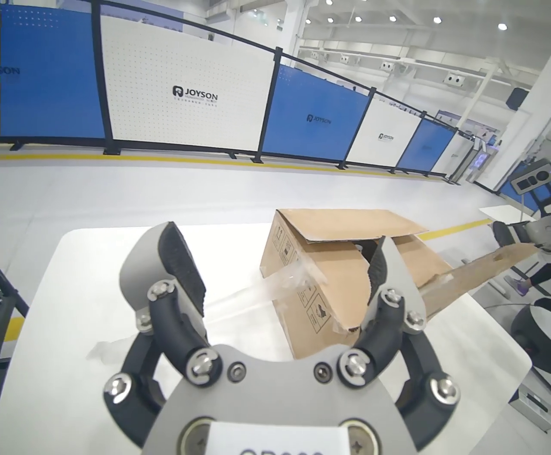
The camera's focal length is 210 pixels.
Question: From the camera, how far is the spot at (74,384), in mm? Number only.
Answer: 242

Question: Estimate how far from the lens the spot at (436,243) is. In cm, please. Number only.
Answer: 221

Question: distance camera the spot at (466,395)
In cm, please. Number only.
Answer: 35

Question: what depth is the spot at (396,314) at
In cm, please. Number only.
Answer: 8

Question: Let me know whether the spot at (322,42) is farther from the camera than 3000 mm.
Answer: yes

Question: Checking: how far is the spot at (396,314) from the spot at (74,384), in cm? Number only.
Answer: 39

